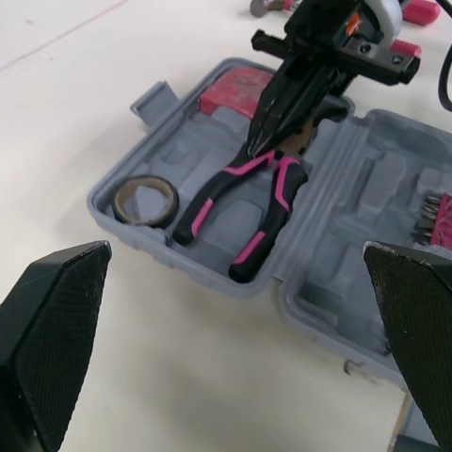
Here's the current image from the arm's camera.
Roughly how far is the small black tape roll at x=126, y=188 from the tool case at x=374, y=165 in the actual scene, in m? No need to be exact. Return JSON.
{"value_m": 0.18}
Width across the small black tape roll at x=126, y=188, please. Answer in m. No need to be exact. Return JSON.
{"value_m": 0.04}
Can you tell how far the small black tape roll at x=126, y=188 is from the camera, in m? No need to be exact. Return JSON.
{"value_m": 0.25}
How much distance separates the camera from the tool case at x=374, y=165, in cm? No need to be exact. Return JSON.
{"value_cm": 27}
